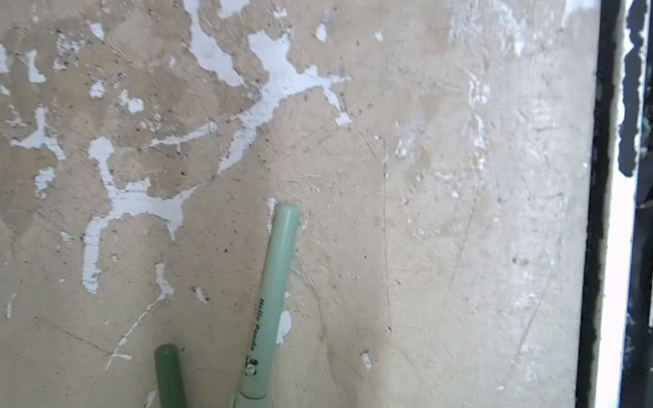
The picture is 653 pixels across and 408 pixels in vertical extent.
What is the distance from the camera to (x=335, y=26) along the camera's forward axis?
17.5 cm

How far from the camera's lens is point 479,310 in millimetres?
165

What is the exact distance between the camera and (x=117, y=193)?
0.638 ft

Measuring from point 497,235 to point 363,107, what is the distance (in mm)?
75

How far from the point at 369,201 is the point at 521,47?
0.277ft

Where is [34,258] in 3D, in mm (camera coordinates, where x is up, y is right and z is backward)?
(-26, -148, -203)

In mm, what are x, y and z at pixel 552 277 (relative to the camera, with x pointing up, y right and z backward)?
(-28, 92, -160)

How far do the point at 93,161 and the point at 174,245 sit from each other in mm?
57

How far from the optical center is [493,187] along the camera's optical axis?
6.45 inches

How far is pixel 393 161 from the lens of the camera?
17.1 cm

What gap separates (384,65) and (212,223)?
0.10 m

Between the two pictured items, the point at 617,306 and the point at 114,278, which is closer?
the point at 617,306

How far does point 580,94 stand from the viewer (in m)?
0.16

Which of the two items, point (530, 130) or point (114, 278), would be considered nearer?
point (530, 130)

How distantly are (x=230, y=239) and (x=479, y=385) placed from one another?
124 millimetres

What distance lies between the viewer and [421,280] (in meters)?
0.17

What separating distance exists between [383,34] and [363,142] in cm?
4.3

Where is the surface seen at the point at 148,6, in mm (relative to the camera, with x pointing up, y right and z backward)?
(86, -83, -191)

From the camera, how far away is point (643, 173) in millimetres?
154

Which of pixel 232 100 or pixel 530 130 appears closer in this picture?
pixel 530 130

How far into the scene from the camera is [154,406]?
0.19 metres
